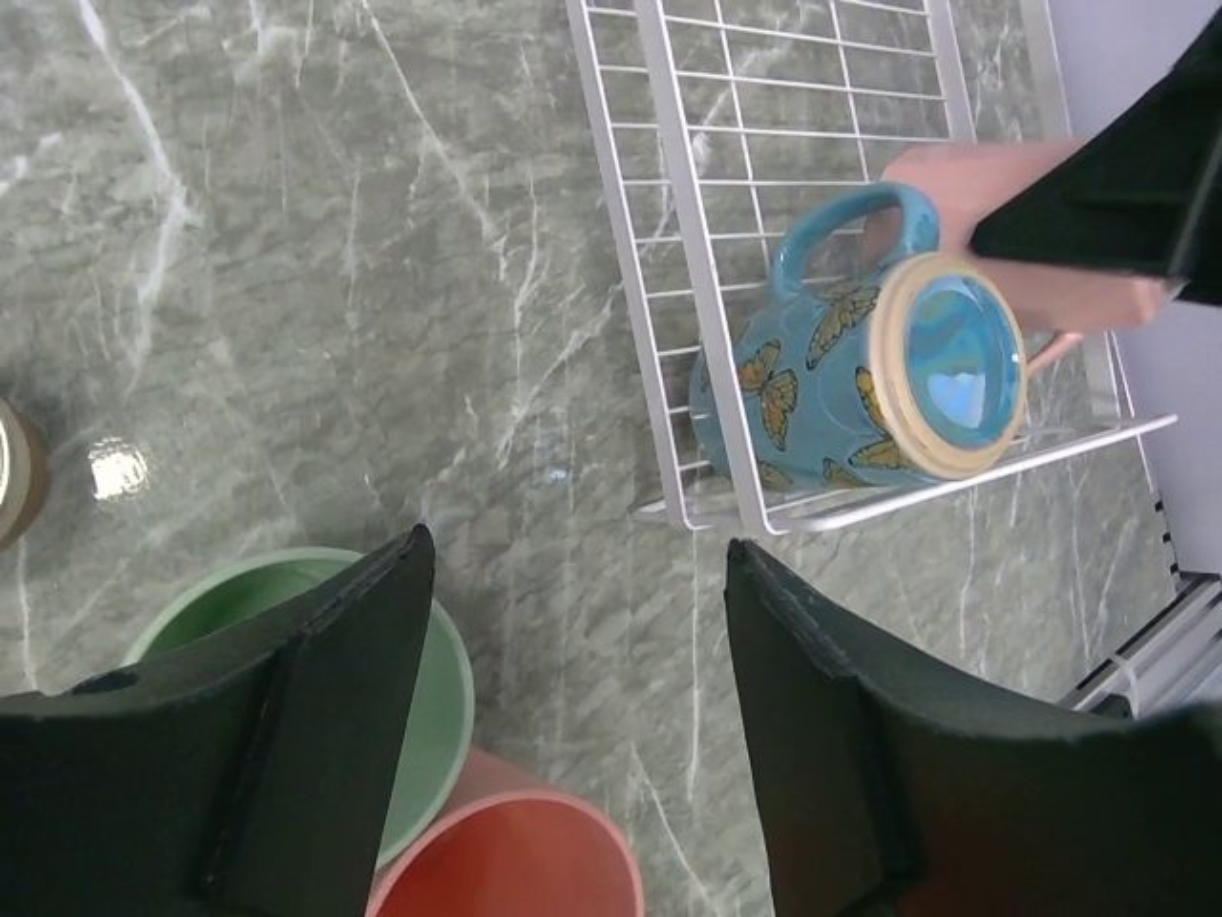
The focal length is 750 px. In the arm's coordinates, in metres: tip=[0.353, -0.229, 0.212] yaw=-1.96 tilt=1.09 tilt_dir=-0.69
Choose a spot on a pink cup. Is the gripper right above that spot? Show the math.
Pink cup: pixel (969, 180)
Going straight down, the gripper lands at: (374, 553)
Gap right in the picture ≈ 0.196 m
Gap up in the picture ≈ 0.153 m
Picture right, in the arm's axes = (cos(yaw), sin(yaw)) = (cos(-1.96), sin(-1.96)) = (-0.379, -0.925)
Picture up, in the arm's axes = (-sin(yaw), cos(yaw)) = (0.925, -0.379)
Move = gap right · picture right + gap up · picture up = 0.196 · (-0.379, -0.925) + 0.153 · (0.925, -0.379) = (0.067, -0.239) m
Goal = tip + move = (0.353, -0.229) + (0.067, -0.239) = (0.420, -0.468) m
Length of the move = √(0.067² + (-0.239)²) = 0.248 m
Lined up (within 0.02 m)? 0.248 ≥ 0.02, so no
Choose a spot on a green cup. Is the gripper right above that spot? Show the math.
Green cup: pixel (426, 755)
Going straight down, the gripper lands at: (374, 553)
Gap right in the picture ≈ -0.006 m (measured parallel to the ground, though from here the point appears right of the landing spot)
Gap up in the picture ≈ -0.057 m
Picture right, in the arm's axes = (cos(yaw), sin(yaw)) = (cos(-1.96), sin(-1.96)) = (-0.379, -0.925)
Picture up, in the arm's axes = (-sin(yaw), cos(yaw)) = (0.925, -0.379)
Move = gap right · picture right + gap up · picture up = -0.006 · (-0.379, -0.925) + (-0.057) · (0.925, -0.379) = (-0.050, 0.027) m
Goal = tip + move = (0.353, -0.229) + (-0.050, 0.027) = (0.303, -0.202) m
Length of the move = √((-0.050)² + 0.027²) = 0.057 m
Lined up (within 0.02 m)? 0.057 ≥ 0.02, so no
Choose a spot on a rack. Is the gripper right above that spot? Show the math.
Rack: pixel (736, 119)
Going straight down, the gripper lands at: (374, 553)
Gap right in the picture ≈ 0.188 m
Gap up in the picture ≈ 0.252 m
Picture right, in the arm's axes = (cos(yaw), sin(yaw)) = (cos(-1.96), sin(-1.96)) = (-0.379, -0.925)
Picture up, in the arm's axes = (-sin(yaw), cos(yaw)) = (0.925, -0.379)
Move = gap right · picture right + gap up · picture up = 0.188 · (-0.379, -0.925) + 0.252 · (0.925, -0.379) = (0.162, -0.269) m
Goal = tip + move = (0.353, -0.229) + (0.162, -0.269) = (0.515, -0.498) m
Length of the move = √(0.162² + (-0.269)²) = 0.314 m
Lined up (within 0.02 m)? 0.314 ≥ 0.02, so no
